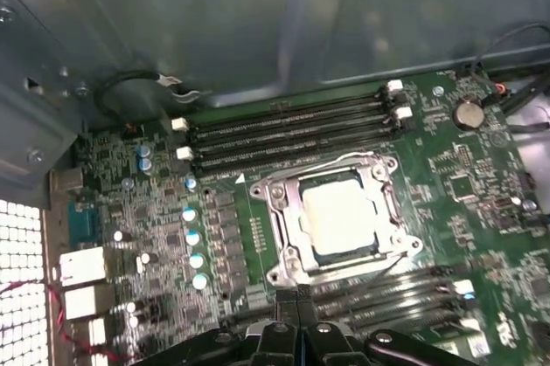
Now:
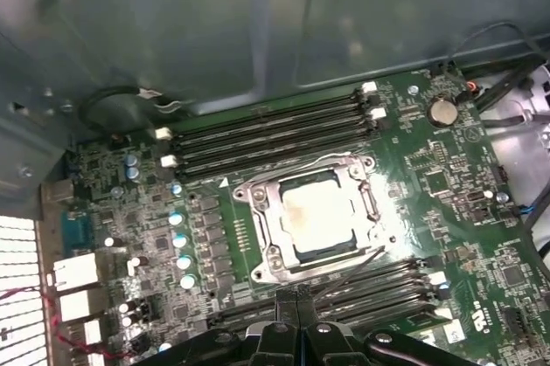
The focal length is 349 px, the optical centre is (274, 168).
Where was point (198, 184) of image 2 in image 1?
[213, 179]
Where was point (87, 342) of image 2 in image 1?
[91, 343]
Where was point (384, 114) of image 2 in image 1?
[409, 114]
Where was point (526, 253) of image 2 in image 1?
out of view
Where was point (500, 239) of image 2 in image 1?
[527, 249]
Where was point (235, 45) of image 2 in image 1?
[264, 32]
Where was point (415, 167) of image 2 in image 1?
[440, 170]
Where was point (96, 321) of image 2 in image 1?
[101, 320]
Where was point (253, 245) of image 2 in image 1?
[269, 246]
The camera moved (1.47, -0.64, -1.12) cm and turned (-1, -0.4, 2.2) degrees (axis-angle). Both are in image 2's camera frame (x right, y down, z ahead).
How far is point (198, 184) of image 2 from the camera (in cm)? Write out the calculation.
Same point in image 1: (213, 179)
Lens distortion: small
With the camera's turn undone = (213, 179) rotated by (1, 0.4, -2.2) degrees = (216, 175)
Disparity in x = 216 − 198 = 18 px
Pixels from centre = 216 − 274 = -58 px
Depth = (focal length × move right − pixels from centre × move ahead) ÷ disparity = (349 × 1.47 − (-58) × (-1.12)) ÷ 18 = (513.03 − 64.96) ÷ 18 = 448.07 ÷ 18 = 24.9 cm
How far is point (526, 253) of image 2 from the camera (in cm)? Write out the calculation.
Same point in image 1: out of view, so can't triangulate
Depth ≈ 23.9 cm
